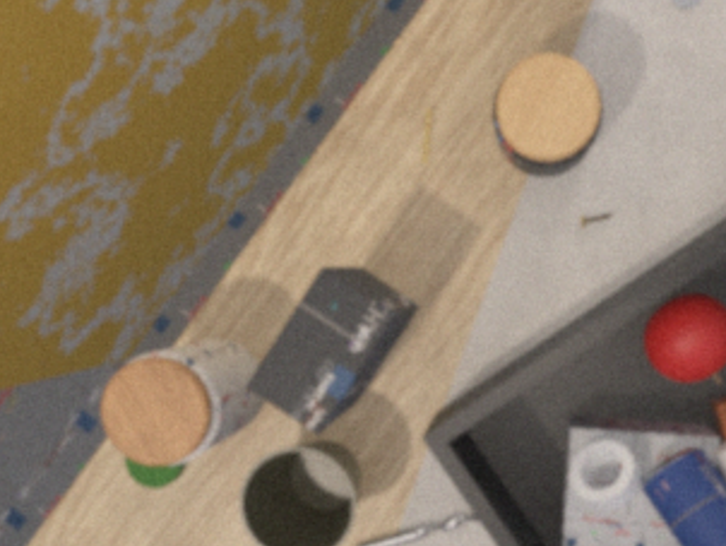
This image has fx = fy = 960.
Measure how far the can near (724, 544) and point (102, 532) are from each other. 20.5 inches.
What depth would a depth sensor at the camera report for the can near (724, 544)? 24.3 inches.
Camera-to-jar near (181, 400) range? 26.5 inches.
